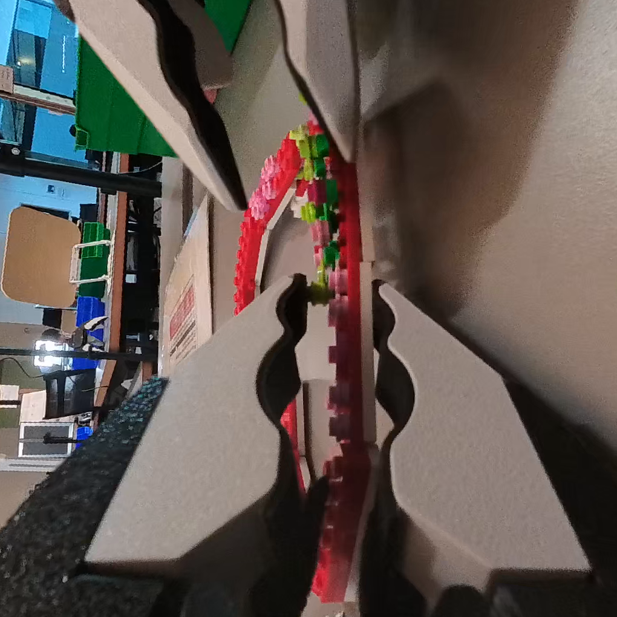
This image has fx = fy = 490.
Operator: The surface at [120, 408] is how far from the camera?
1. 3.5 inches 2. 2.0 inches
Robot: 1
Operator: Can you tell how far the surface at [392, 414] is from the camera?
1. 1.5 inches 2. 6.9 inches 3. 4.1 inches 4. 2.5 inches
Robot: 3
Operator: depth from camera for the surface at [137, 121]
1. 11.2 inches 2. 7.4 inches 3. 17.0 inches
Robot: 3
